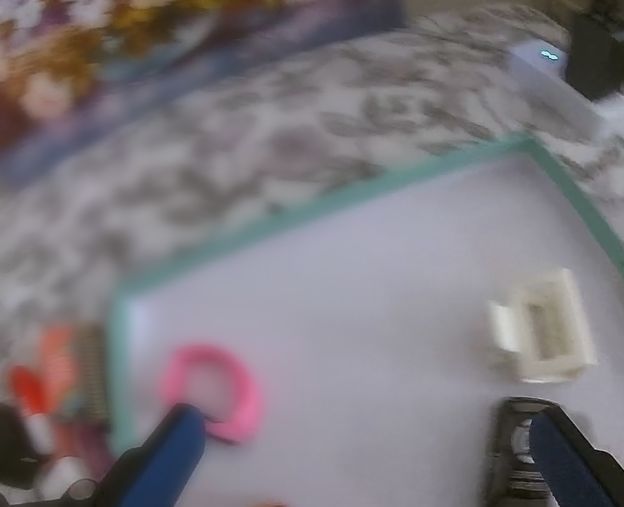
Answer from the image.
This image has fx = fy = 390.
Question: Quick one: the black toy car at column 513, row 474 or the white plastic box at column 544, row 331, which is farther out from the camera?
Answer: The white plastic box

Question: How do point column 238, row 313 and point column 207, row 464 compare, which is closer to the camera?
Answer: Point column 207, row 464

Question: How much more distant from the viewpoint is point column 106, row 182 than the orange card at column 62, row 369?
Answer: 5.7 inches

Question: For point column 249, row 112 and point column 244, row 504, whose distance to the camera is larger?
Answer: Point column 249, row 112

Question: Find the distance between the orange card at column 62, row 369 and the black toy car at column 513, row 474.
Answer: 11.1 inches

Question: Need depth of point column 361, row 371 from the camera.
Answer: 7.6 inches

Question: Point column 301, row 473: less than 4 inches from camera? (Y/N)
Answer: N

